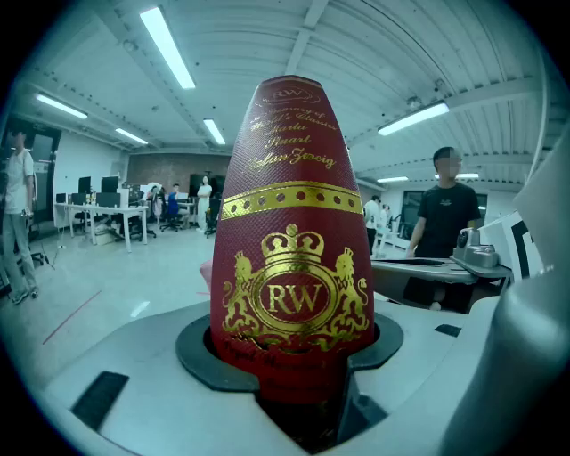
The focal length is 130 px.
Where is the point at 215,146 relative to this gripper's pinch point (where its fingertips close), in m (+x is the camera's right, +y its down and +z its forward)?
(-2.353, -2.682, 3.511)

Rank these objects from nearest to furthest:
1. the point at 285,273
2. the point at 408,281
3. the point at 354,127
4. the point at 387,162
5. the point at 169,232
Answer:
1. the point at 285,273
2. the point at 408,281
3. the point at 354,127
4. the point at 169,232
5. the point at 387,162

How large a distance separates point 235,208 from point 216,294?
4.5 cm

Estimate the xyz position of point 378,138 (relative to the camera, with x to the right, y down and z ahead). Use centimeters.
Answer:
(198.9, -199.7, 233.4)

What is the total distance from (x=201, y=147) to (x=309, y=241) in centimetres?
514.2

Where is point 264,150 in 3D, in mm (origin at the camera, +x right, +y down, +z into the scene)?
(-13, -42, 67)

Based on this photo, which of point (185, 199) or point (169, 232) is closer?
point (169, 232)

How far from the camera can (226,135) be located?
3126 millimetres

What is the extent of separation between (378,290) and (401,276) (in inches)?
1.19

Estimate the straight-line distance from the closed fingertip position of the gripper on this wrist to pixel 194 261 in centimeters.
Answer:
240.8

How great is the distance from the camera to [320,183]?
0.200 ft

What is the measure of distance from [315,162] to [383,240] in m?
3.916

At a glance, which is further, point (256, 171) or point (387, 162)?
point (387, 162)

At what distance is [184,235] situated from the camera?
2845 millimetres

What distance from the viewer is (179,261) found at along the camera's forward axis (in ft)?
5.816

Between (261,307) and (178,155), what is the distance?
543.0 centimetres

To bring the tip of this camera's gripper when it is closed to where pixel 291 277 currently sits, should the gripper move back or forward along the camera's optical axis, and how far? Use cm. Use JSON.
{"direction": "back", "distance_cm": 5.9}

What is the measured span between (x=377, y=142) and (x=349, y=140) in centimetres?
66.9

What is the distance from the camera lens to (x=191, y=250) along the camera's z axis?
2.207 metres

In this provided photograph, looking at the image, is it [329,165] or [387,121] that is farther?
[387,121]

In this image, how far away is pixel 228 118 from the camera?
7.526 feet

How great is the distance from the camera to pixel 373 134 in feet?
7.141

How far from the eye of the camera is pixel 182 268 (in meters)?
1.626

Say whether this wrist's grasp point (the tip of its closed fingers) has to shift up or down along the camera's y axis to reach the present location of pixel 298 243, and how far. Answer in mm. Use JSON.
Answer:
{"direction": "up", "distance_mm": 47}

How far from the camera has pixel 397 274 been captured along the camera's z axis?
0.089m

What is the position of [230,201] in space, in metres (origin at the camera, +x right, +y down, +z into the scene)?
(-0.031, -0.014, 0.068)

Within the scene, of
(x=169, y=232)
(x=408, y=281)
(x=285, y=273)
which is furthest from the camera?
(x=169, y=232)
